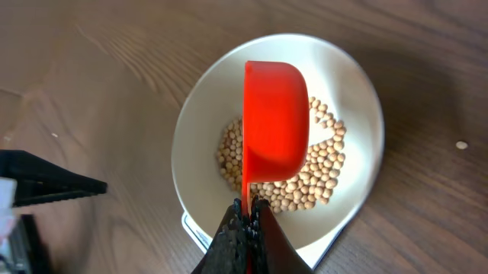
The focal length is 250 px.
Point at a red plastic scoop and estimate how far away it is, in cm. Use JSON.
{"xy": [276, 114], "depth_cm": 9.5}
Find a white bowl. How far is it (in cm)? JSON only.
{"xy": [191, 144], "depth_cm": 23.4}
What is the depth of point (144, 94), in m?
0.442
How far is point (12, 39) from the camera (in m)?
0.648
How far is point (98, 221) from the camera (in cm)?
41.4
